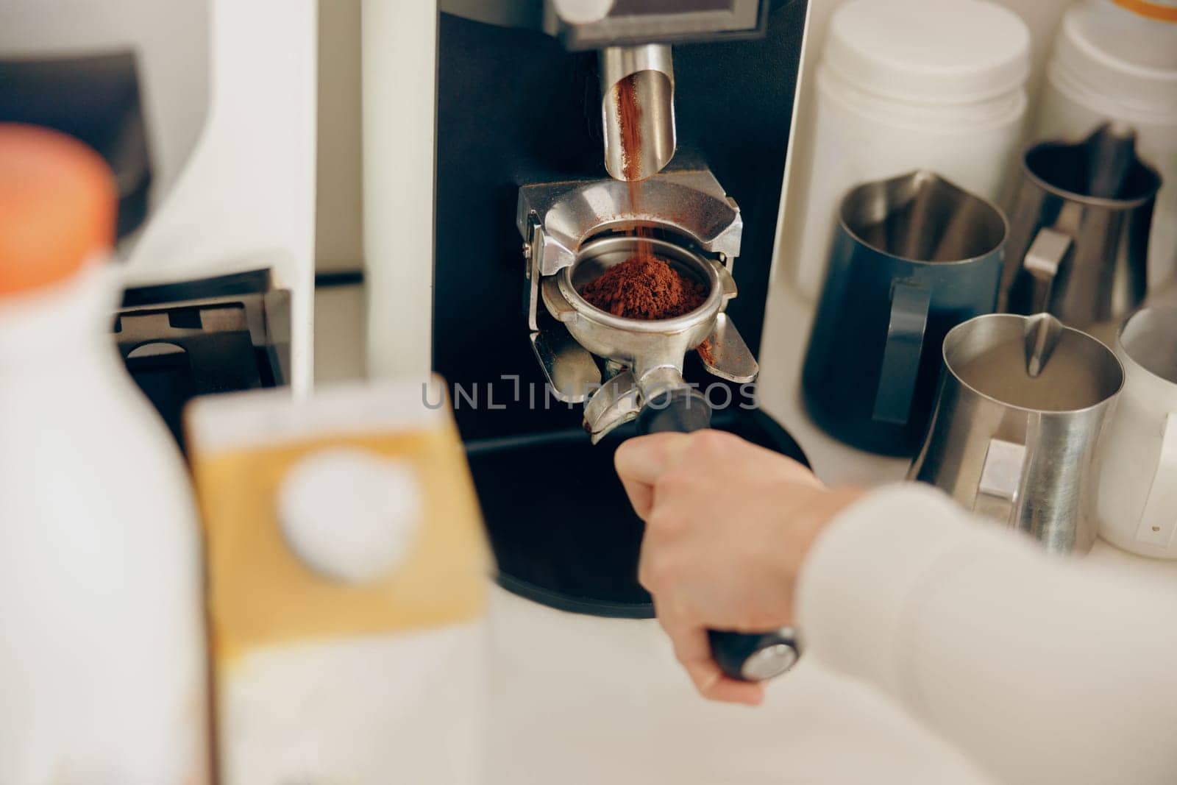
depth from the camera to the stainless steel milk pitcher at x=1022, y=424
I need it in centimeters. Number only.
78.3
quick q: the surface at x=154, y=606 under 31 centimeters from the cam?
No
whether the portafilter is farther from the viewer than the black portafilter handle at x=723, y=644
Yes
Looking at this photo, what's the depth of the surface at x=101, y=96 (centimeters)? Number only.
57.2
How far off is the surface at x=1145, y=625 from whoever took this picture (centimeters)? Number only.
55.1
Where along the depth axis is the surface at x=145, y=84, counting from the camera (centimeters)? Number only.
58.4
